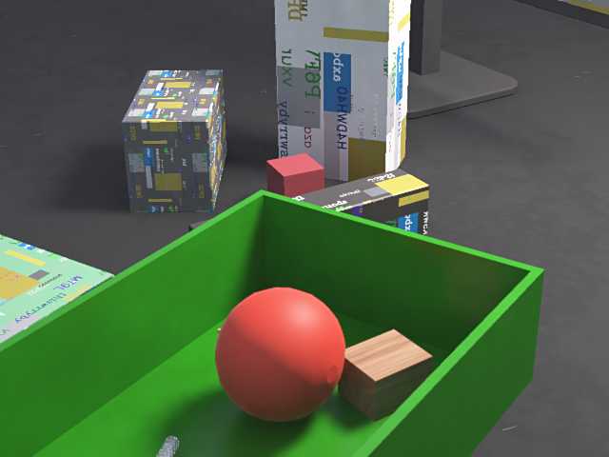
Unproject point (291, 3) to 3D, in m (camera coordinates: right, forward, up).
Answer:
(-0.010, 0.804, 0.182)

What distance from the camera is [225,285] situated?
2.133 feet

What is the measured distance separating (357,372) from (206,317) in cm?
12.5

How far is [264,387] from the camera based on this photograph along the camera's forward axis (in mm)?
521

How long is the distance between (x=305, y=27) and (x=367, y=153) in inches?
4.62

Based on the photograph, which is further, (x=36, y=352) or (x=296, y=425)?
(x=296, y=425)

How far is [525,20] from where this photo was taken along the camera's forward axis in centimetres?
131.1

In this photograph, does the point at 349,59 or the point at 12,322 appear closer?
the point at 12,322

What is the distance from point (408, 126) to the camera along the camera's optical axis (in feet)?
3.20

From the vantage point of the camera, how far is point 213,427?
0.56 metres

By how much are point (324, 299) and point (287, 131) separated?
0.23m

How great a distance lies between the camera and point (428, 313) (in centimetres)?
61.8

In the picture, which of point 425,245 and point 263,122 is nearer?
point 425,245

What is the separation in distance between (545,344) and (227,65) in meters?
0.64

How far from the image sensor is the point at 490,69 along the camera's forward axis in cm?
113.1

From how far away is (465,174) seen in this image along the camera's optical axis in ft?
2.85

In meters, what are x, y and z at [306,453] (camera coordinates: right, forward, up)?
(0.001, 0.536, -0.121)
